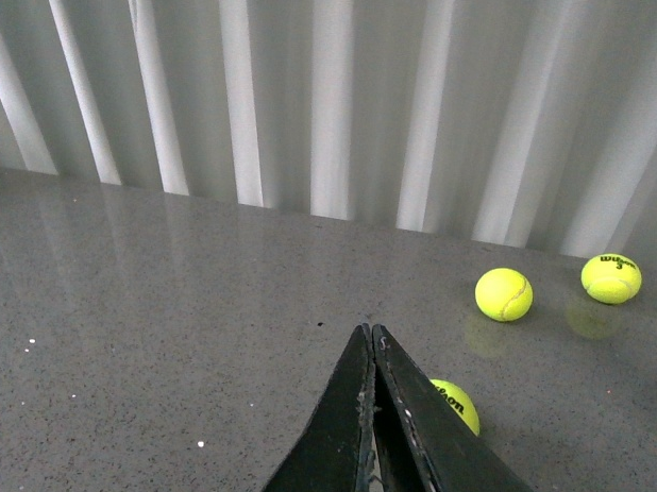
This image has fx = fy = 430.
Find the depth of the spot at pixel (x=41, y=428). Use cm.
37 centimeters
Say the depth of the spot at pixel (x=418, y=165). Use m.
0.67 meters
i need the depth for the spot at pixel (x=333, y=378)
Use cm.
8 centimeters
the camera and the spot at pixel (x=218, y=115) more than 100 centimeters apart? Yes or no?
no
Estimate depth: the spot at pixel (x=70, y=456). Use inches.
14 inches
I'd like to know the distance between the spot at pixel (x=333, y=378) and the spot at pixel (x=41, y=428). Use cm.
42 centimeters
